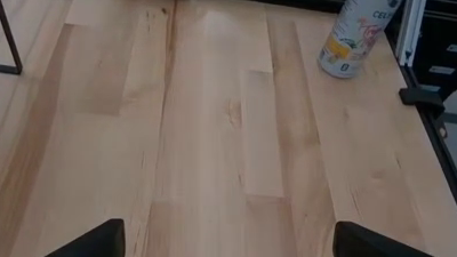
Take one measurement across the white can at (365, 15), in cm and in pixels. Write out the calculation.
True size: about 5.3 cm
Edge pixels: (345, 3), (384, 27)
Apparent size = sqrt((384 - 345)^2 + (27 - 3)^2) = 46 px
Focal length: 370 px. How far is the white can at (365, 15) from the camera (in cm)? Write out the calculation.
Depth = focal length * true size / apparent size = 370 * 5.3 / 46 = 42.6 cm
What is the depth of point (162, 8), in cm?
52.7
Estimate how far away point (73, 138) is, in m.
0.379
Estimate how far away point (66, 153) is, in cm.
36.8
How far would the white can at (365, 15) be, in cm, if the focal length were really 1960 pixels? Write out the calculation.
Depth = focal length * true size / apparent size = 1960 * 5.3 / 46 = 225.8 cm
